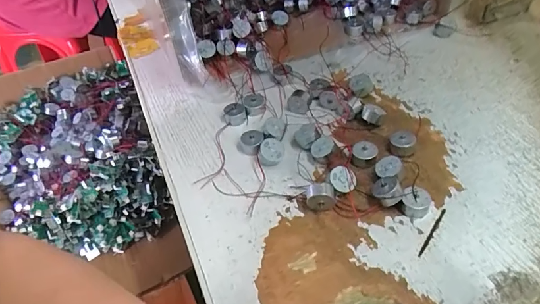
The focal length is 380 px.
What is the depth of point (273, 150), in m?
0.364
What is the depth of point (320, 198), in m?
0.320
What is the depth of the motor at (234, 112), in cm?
41.6
